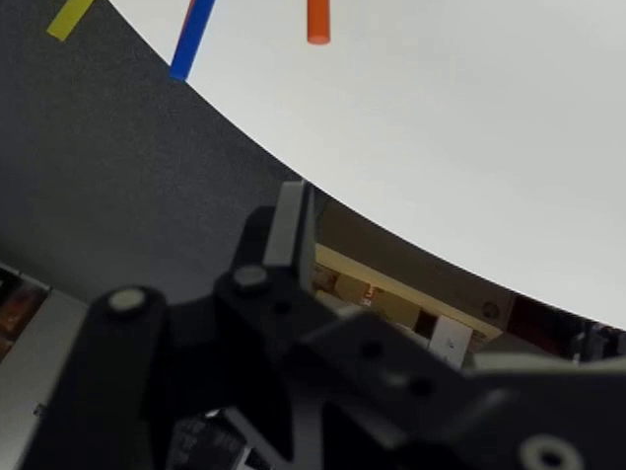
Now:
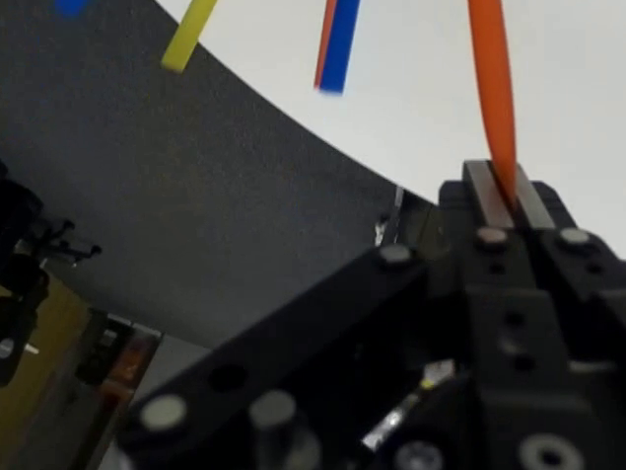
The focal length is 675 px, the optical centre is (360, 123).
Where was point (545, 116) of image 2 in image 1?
[415, 120]
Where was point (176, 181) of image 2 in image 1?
[85, 134]
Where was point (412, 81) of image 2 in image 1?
[304, 71]
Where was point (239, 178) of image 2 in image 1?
[150, 140]
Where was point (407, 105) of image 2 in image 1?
[298, 92]
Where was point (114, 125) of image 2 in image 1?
[27, 69]
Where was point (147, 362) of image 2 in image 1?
[30, 315]
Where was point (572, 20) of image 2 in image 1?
[439, 40]
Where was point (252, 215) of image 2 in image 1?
[159, 179]
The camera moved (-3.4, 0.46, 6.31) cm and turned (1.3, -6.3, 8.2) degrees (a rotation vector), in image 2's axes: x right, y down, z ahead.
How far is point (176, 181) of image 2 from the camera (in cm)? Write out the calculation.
In image 1: (85, 134)
Lens distortion: small
With the camera's turn undone = (85, 134) rotated by (-1.3, 6.3, -8.2) degrees = (173, 181)
Shift in x = 173 - 176 = -3 px, too small to triangulate
Estimated depth ≈ 313.8 cm
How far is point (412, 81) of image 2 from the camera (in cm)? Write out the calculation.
In image 1: (304, 71)
Lens distortion: small
With the camera's turn undone = (304, 71) rotated by (-1.3, 6.3, -8.2) degrees = (372, 90)
Shift in x = 372 - 412 = -40 px
Pixels from centre = 372 - 360 = 12 px
Depth = (focal length * move right - pixels from centre * move ahead) / shift = (675 * (-3.4) - 12 * 6.31) / (-40) = (-2295 - 75.72) / (-40) = -2370.72 / (-40) = 59.3 cm
